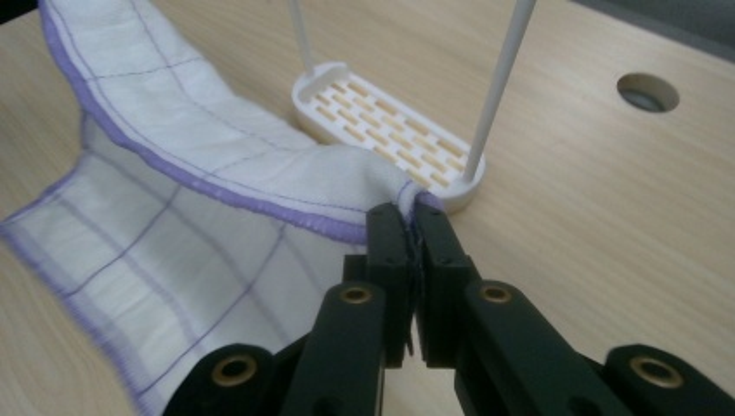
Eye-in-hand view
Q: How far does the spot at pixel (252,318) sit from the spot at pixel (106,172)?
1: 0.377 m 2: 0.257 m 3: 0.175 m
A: 3
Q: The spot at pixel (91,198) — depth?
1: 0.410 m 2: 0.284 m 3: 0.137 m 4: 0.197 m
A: 2
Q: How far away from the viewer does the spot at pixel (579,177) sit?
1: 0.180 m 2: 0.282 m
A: 2
